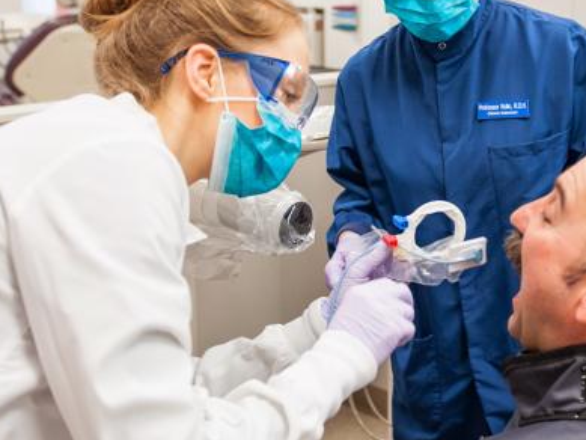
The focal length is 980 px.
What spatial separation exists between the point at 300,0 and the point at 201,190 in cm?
197

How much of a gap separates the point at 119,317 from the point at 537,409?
51 centimetres

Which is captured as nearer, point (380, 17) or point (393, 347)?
point (393, 347)

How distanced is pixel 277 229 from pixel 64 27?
189 cm

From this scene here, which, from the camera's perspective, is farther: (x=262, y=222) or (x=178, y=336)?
(x=262, y=222)

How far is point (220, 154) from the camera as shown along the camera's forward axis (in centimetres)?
123

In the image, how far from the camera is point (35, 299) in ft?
3.09

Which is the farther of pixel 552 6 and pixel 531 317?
pixel 552 6

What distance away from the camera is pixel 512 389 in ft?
3.88

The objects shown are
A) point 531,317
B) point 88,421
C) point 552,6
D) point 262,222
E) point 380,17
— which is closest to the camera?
point 88,421

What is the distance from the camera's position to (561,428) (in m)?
1.03

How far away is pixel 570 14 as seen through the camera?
2.47 meters

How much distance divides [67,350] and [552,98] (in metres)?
1.04

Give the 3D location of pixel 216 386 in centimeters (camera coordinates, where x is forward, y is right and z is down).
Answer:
(149, -11, 25)

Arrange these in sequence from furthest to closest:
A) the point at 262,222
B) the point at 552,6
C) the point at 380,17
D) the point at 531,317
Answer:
the point at 380,17 → the point at 552,6 → the point at 262,222 → the point at 531,317

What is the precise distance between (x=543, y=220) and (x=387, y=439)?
2.03 m

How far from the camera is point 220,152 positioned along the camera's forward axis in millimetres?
1230

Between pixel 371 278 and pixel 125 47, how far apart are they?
510mm

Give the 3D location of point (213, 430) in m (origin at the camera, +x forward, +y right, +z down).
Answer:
(1.00, -0.08, 0.21)

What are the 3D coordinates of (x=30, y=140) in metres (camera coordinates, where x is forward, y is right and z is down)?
(1.00, -0.26, -0.08)

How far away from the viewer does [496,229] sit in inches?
66.3

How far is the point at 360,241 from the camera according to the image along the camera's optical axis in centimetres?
160

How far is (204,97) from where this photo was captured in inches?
47.0
